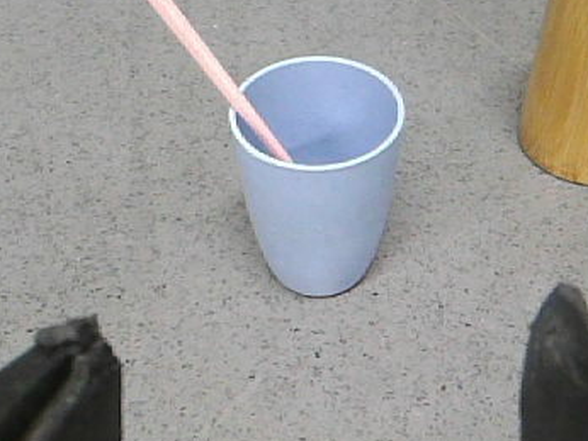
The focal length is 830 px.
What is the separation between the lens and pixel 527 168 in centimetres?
49.0

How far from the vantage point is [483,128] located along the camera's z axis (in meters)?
0.516

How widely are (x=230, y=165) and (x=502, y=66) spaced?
0.662 ft

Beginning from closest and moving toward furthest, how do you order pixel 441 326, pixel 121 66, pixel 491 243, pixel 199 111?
1. pixel 441 326
2. pixel 491 243
3. pixel 199 111
4. pixel 121 66

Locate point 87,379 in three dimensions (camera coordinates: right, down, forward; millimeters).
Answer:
(-24, 19, 100)

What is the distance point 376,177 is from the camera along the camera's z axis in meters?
0.360

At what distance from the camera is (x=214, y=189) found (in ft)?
1.600

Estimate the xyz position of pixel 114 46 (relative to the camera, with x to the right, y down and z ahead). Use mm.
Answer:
(-125, -122, 589)

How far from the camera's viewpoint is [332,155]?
1.410 ft

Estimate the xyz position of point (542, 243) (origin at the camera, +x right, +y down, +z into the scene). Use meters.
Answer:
(0.136, 0.013, 0.449)

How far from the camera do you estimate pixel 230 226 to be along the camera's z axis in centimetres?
46.7

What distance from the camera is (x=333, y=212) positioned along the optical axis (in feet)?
1.198

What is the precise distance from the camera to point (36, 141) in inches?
20.58

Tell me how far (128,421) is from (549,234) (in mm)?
241

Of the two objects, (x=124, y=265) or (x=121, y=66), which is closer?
(x=124, y=265)

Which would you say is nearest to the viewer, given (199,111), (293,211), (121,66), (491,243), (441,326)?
(293,211)

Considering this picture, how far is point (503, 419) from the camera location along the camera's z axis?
0.379 metres

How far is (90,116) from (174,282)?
0.153 meters

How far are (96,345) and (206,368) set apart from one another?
306mm

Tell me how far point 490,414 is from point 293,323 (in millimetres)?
106

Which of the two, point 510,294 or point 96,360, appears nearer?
point 96,360

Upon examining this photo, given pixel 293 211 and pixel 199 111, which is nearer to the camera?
pixel 293 211

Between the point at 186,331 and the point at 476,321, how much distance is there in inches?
5.72
